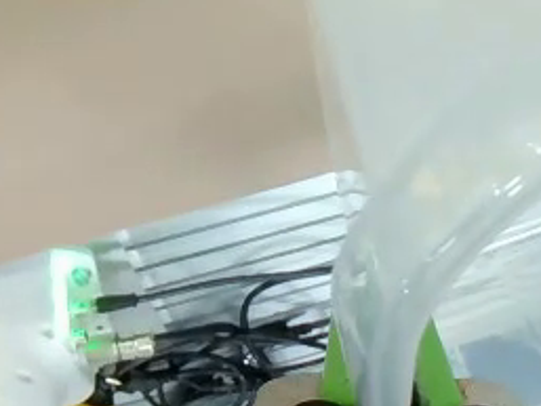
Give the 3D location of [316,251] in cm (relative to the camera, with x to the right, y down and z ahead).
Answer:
(4.1, 4.4, 69.0)

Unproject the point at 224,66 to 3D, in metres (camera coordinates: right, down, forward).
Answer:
(-0.022, -0.064, 0.356)

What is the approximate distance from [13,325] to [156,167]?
8.89 inches

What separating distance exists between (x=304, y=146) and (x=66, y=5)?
5.85 inches

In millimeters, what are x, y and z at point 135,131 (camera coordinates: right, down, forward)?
(-67, -35, 374)

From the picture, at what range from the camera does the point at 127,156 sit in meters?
0.384

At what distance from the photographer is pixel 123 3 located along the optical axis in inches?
12.62

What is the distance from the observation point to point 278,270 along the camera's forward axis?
27.41 inches

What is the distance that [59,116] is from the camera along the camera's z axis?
357 mm

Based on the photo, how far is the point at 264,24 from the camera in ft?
1.125

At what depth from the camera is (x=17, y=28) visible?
1.045 ft

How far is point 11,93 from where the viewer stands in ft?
1.125

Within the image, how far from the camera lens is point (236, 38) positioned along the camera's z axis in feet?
1.136

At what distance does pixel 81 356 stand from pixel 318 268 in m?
0.233

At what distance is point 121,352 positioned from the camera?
64.5 centimetres
